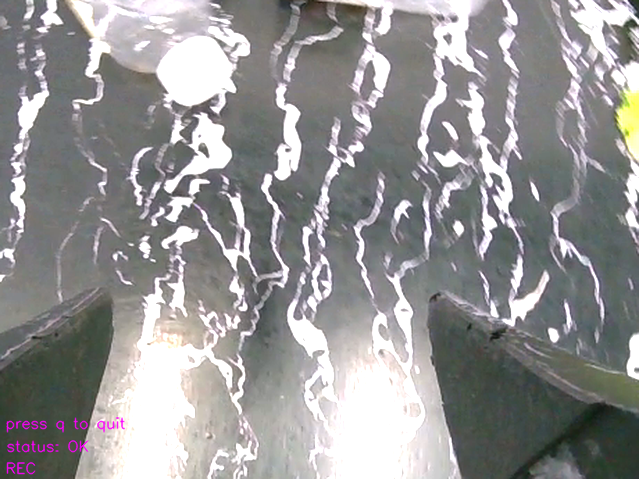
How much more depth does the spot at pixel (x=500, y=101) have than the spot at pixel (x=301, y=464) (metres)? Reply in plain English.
Close to 0.053 m.
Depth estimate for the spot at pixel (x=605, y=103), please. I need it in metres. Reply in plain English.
Its depth is about 0.392 m.
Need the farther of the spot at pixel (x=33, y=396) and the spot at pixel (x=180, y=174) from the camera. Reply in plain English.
the spot at pixel (x=180, y=174)
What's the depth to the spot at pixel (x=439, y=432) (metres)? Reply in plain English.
Close to 0.343 m.
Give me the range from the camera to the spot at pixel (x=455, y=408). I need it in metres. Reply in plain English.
Depth: 0.129 m.
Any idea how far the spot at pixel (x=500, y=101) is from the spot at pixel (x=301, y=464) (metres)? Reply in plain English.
About 0.275 m apart.
